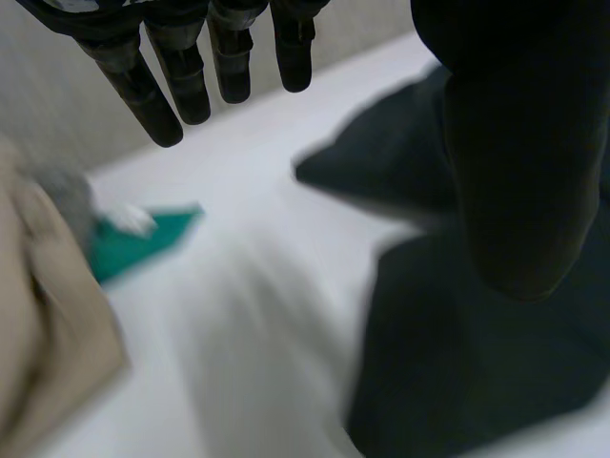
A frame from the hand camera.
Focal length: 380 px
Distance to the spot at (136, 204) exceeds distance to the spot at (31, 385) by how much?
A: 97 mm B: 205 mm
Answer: B
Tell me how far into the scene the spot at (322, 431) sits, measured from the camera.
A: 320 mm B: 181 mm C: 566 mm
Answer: B
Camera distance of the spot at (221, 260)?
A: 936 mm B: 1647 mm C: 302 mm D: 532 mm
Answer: C
